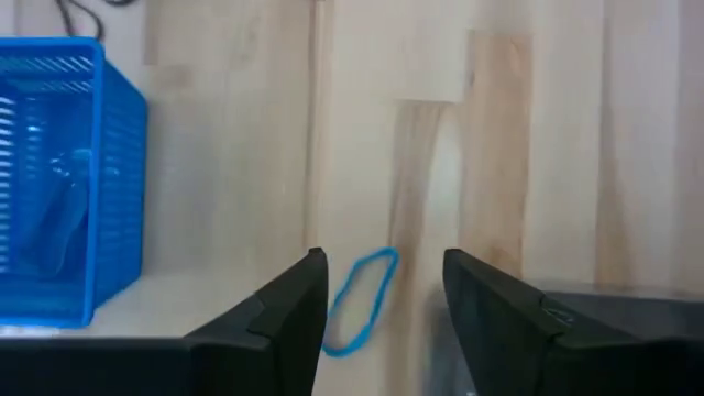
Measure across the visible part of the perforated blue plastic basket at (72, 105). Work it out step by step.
True size ≈ 14.9 cm
Edge pixels: (73, 39), (73, 326)
Size in pixels = 326 − 39 = 287 px
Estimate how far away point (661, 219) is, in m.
0.222
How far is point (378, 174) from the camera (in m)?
0.232
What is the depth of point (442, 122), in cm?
23.1
